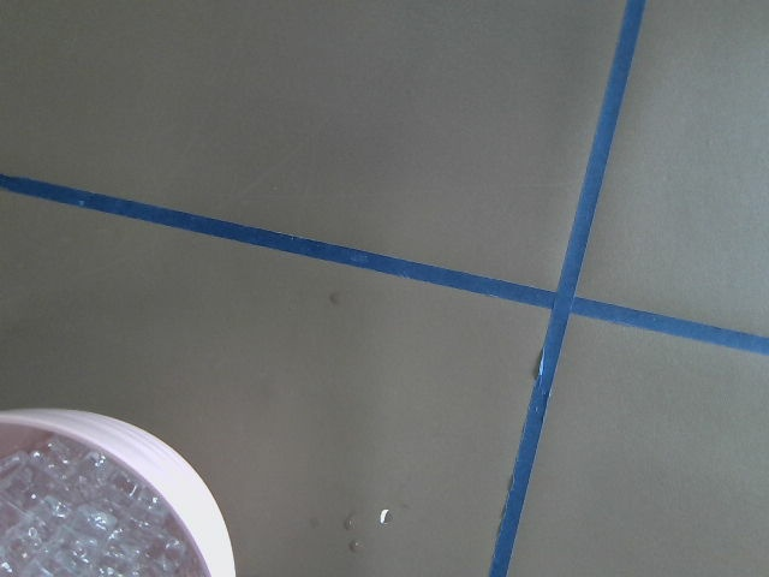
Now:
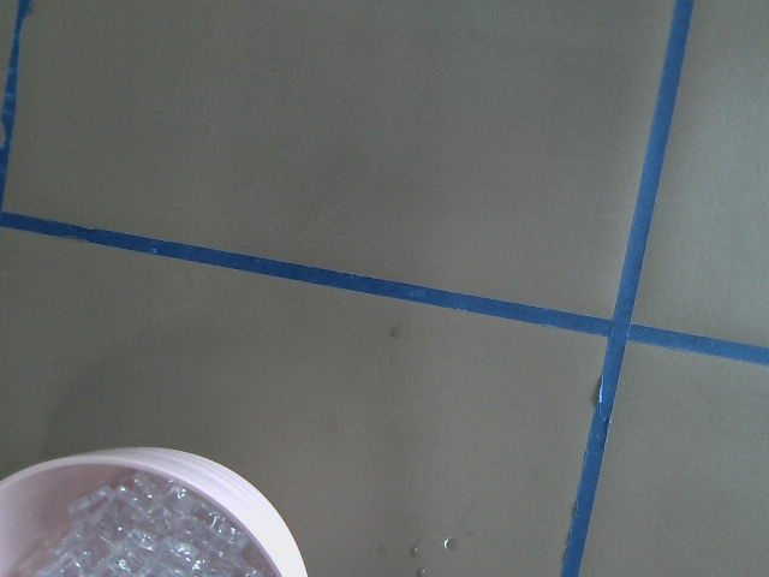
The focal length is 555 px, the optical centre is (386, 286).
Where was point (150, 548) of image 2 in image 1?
[63, 516]
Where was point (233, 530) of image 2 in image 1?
[155, 499]
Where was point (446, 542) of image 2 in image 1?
[381, 515]
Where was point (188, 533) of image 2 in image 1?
[106, 501]
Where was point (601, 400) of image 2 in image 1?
[541, 373]
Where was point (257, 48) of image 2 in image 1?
out of view
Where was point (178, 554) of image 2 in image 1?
[94, 523]
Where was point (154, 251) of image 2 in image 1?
[81, 204]
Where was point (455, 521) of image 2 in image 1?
[391, 493]
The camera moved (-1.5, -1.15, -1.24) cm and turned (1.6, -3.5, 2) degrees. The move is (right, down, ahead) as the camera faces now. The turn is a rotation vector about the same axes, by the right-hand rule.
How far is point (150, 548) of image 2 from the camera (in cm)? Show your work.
Match in image 1: (63, 516)
Lens distortion: small
Corrected for the turn = (63, 516) rotated by (-1.6, 3.5, -2) degrees = (112, 537)
Disparity in x = 112 − 150 = -38 px
Pixels from centre = 112 − 386 = -274 px
Depth = (focal length × move right − pixels from centre × move ahead) ÷ disparity = (555 × (-1.5) − (-274) × (-1.24)) ÷ (-38) = (-832.5 − 339.76) ÷ (-38) = -1172.26 ÷ (-38) = 30.8 cm
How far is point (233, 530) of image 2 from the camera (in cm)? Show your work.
Match in image 1: (155, 499)
Lens distortion: small
Corrected for the turn = (155, 499) rotated by (-1.6, 3.5, -2) degrees = (199, 519)
Disparity in x = 199 − 233 = -34 px
Pixels from centre = 199 − 386 = -187 px
Depth = (focal length × move right − pixels from centre × move ahead) ÷ disparity = (555 × (-1.5) − (-187) × (-1.24)) ÷ (-34) = (-832.5 − 231.88) ÷ (-34) = -1064.38 ÷ (-34) = 31.3 cm
